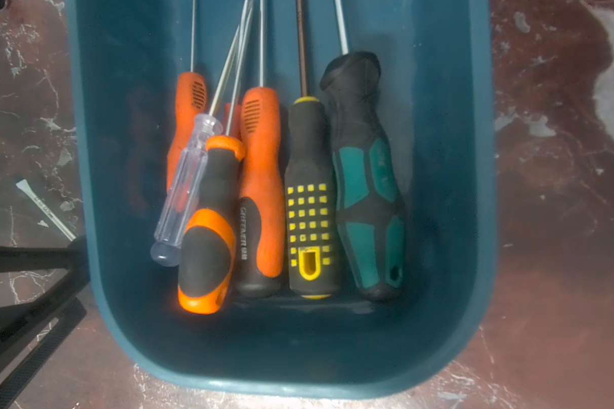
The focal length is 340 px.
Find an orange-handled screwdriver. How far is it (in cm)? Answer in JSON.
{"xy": [262, 192], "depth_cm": 17.1}
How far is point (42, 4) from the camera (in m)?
0.243
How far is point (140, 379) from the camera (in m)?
0.235
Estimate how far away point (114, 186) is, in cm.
16.7
